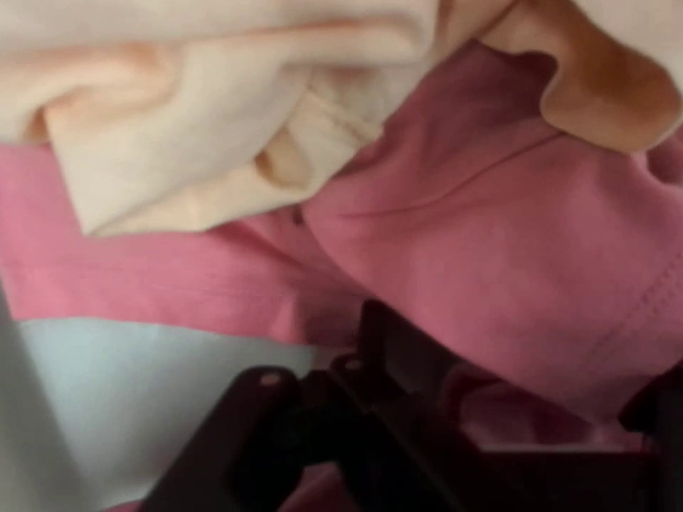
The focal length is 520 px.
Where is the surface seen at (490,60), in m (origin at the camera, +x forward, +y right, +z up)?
(0.121, 0.035, 0.046)

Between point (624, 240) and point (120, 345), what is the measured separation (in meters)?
0.153

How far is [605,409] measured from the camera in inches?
4.60

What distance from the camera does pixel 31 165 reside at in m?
0.152

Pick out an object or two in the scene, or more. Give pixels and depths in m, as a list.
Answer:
- pink cloth shirt (501,241): 0.113 m

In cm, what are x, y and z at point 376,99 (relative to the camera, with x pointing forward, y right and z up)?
(10.5, 0.7, 3.2)

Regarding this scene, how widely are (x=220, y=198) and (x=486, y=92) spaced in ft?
0.219

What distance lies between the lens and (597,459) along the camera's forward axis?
0.294 ft

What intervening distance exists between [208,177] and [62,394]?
4.42 inches

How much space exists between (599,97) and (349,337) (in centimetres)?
9.9

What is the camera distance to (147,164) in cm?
10.1

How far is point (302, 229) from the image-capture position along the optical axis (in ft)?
0.478

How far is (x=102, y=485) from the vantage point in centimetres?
19.1

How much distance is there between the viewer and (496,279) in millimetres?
113

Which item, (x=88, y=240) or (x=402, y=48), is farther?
(x=88, y=240)

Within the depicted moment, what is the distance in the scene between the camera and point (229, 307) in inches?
6.38

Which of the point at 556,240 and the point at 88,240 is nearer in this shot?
the point at 556,240

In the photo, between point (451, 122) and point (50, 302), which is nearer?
point (451, 122)
